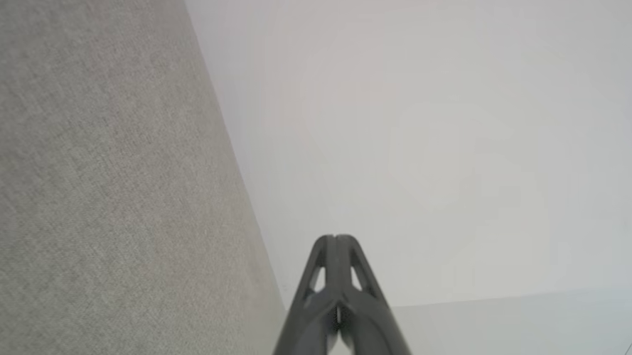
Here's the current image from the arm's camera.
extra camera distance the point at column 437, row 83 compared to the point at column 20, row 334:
14in
